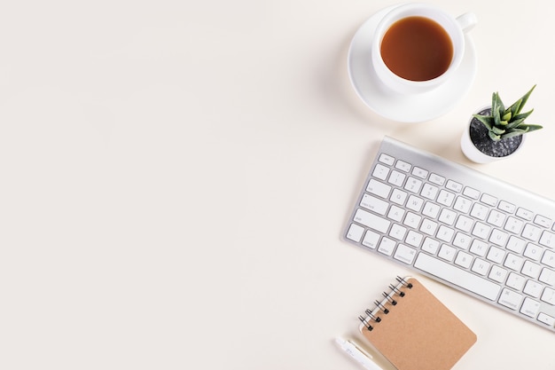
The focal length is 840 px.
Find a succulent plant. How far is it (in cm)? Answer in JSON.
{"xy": [507, 118], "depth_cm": 82.9}
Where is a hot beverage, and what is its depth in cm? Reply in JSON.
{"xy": [417, 49], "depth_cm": 85.1}
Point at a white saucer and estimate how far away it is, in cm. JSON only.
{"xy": [398, 100], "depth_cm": 87.0}
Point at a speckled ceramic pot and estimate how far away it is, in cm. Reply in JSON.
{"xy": [486, 145], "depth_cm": 85.9}
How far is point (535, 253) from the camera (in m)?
0.869
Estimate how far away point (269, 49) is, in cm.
91.3
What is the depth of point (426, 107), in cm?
87.0
